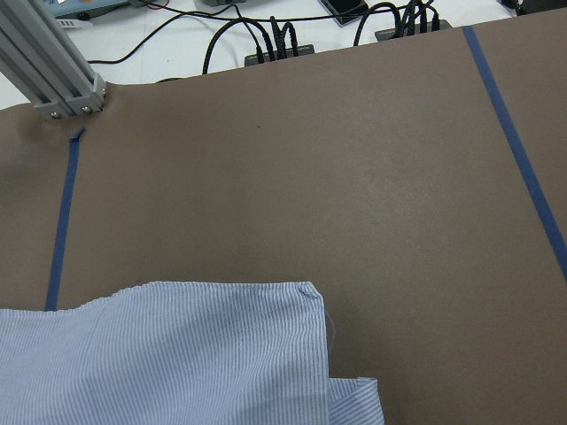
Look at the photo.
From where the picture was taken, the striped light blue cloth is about 30.1 cm away.
